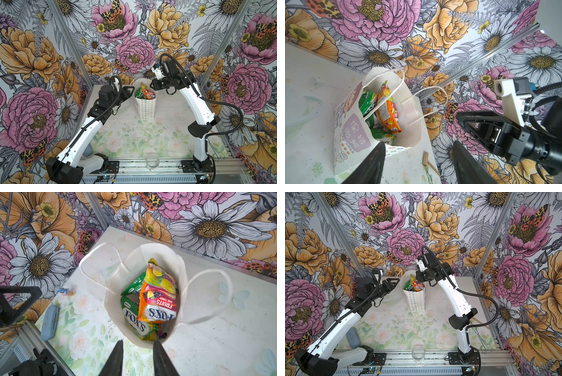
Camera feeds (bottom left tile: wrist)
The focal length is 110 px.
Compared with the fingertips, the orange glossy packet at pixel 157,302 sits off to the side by 5.1 centimetres right.
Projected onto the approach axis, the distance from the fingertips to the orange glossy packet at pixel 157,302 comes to 16.0 centimetres.
